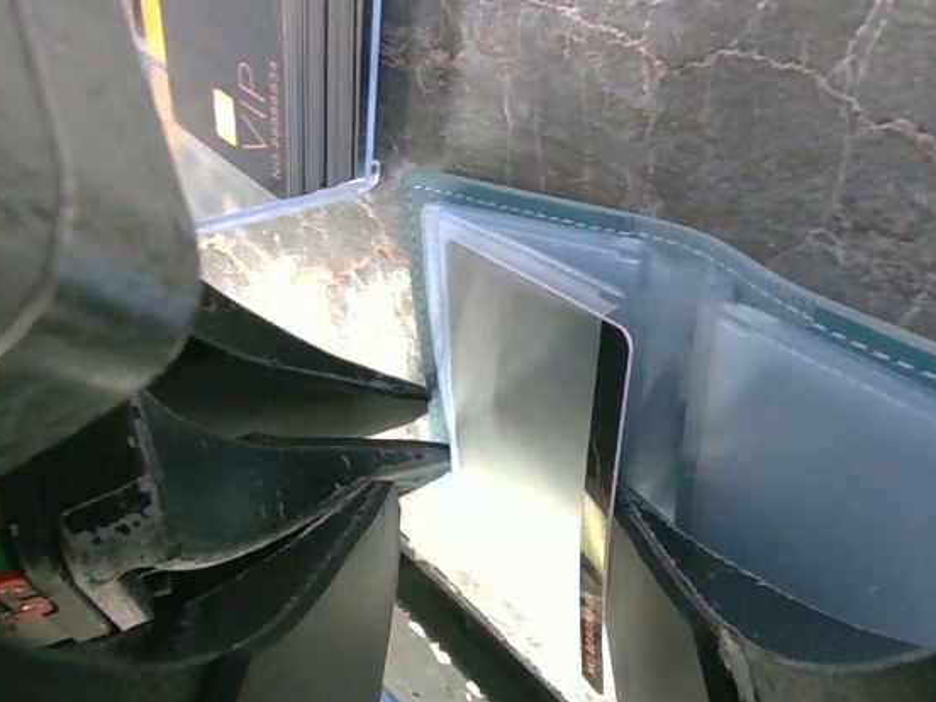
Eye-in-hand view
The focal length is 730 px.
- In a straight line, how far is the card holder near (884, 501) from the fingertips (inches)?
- 3 inches
